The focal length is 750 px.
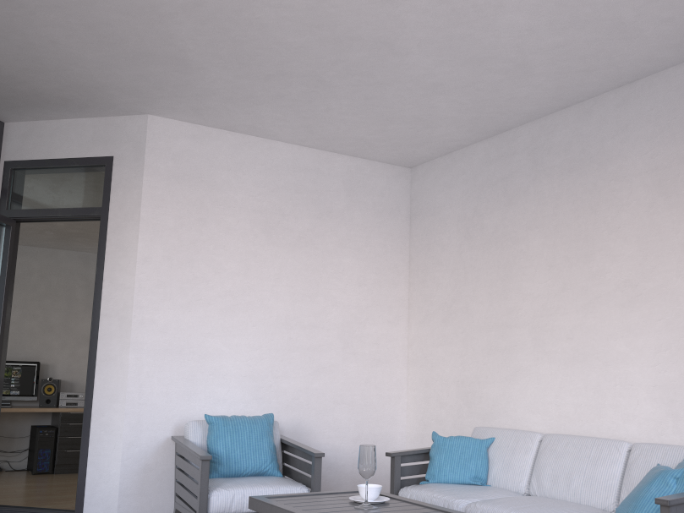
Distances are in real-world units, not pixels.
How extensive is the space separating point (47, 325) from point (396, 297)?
206 inches

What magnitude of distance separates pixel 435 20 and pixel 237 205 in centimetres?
239

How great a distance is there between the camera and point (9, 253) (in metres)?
5.51

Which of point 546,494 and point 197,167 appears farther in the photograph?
point 197,167

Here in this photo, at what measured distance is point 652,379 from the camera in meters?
4.17

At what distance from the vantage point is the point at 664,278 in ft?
13.7

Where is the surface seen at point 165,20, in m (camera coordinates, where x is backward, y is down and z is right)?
(-3.99, -1.24, -0.93)

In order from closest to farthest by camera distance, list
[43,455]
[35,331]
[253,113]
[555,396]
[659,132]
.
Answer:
1. [659,132]
2. [555,396]
3. [253,113]
4. [43,455]
5. [35,331]

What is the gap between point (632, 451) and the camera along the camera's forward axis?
3999 mm

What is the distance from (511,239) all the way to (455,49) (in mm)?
1648

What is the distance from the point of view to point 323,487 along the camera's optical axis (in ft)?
18.9

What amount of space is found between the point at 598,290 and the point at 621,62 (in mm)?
1366

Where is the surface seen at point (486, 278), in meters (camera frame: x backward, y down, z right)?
(-5.51, 0.16, 1.07)

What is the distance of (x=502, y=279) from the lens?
5.35 m

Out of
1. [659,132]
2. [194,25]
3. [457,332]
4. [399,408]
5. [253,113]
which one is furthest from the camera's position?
[399,408]

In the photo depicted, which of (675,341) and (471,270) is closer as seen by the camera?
(675,341)

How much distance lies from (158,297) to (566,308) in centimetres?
278

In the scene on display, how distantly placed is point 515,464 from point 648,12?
2.74 metres

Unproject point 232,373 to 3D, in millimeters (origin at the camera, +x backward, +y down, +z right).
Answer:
(-5507, 850, -798)

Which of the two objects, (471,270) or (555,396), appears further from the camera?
(471,270)

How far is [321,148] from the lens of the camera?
19.9 feet

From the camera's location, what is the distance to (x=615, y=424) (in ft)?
14.3

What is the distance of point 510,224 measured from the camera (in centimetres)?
534
